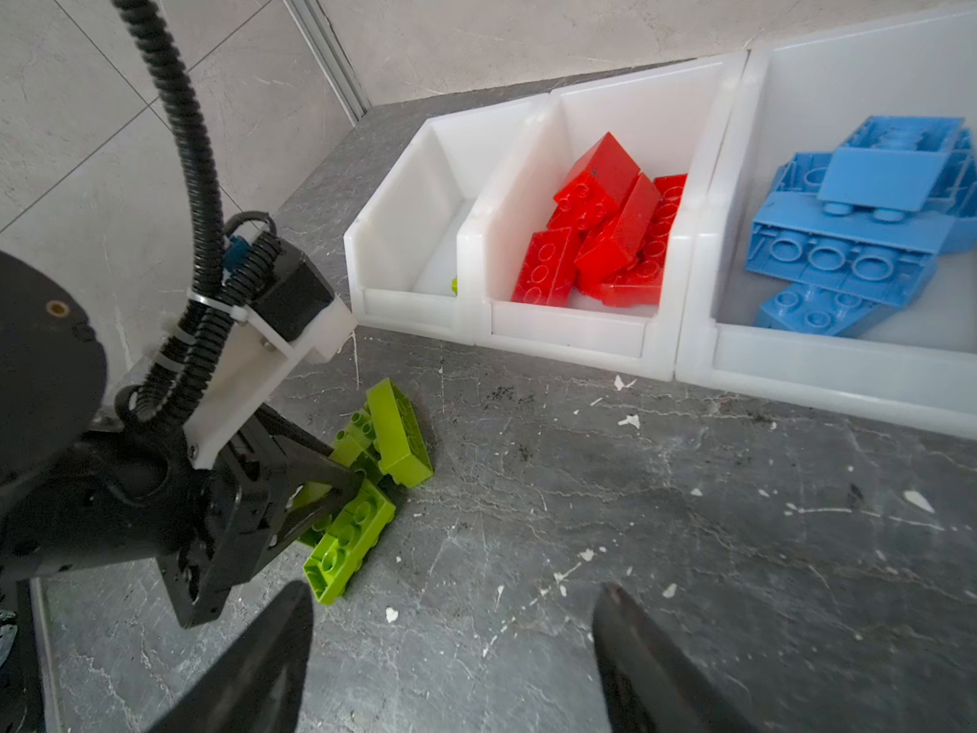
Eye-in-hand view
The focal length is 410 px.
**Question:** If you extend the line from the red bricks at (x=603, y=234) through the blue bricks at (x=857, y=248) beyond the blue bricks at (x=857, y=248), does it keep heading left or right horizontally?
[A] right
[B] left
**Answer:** A

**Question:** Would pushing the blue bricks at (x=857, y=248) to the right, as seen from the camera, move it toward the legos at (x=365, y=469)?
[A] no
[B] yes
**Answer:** A

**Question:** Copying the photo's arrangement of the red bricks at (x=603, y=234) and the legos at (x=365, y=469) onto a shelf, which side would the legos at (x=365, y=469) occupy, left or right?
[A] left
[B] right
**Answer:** A

